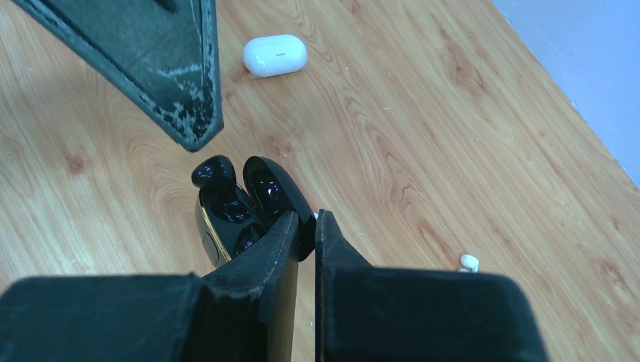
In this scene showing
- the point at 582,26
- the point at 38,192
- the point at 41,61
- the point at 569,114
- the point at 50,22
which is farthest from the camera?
the point at 569,114

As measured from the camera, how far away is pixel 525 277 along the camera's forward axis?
35.3cm

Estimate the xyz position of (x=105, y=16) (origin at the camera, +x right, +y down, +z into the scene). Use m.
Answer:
(-0.049, -0.038, 0.074)

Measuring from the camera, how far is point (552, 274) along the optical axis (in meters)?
0.366

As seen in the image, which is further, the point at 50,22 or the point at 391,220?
the point at 391,220

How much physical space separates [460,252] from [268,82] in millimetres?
268

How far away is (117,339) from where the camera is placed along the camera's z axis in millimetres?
31

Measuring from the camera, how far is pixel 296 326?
0.882 ft

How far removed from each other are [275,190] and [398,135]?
0.251 meters

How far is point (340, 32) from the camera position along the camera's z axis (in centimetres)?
38.8

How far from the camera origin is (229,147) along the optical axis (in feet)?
0.987

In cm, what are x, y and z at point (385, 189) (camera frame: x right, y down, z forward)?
(7.1, 1.1, 33.6)

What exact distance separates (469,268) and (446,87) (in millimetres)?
225

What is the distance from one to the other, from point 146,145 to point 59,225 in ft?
0.289

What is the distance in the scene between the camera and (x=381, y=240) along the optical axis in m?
0.317

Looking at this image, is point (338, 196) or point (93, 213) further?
point (338, 196)

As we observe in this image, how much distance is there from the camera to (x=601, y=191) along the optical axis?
43.5 centimetres
